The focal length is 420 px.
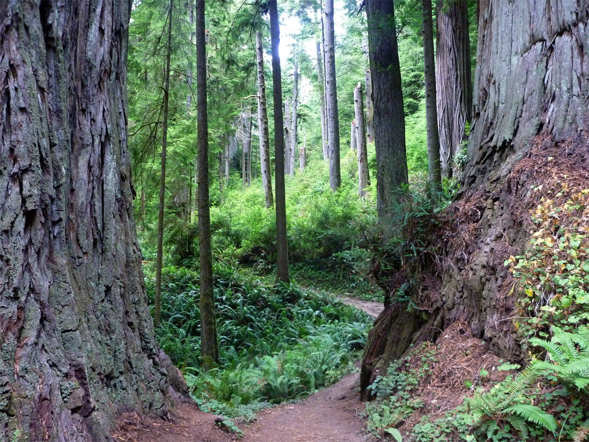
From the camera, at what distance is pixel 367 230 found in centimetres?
654

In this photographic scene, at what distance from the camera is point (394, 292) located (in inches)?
232

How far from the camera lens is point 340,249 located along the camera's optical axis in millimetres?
16922

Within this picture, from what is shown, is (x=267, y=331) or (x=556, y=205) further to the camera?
(x=267, y=331)

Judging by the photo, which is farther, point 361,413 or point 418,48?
point 418,48

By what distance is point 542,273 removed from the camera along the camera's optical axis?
373 centimetres

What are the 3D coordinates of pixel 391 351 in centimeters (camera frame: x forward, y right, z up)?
(563, 129, -173)

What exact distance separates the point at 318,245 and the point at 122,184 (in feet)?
46.0

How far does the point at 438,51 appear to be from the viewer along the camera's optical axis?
10.6 m

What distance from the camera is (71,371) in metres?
2.58

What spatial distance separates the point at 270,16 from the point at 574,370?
13.0m

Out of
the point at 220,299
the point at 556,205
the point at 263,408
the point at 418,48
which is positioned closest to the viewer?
the point at 556,205

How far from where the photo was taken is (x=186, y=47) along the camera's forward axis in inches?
446

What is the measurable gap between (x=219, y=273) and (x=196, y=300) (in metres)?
1.93

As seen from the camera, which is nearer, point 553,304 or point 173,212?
point 553,304

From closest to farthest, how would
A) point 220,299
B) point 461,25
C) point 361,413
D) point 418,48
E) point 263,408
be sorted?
point 361,413 < point 263,408 < point 461,25 < point 220,299 < point 418,48

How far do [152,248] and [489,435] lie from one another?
501 inches

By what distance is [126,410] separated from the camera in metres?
3.21

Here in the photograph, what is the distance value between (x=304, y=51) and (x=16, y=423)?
40.9 m

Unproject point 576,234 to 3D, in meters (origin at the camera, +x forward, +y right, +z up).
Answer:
(3.73, 2.48, -0.12)

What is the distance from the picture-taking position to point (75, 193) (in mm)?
2982

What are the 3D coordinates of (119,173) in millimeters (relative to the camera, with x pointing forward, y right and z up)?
(3447, -1420, 388)

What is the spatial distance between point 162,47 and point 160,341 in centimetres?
705
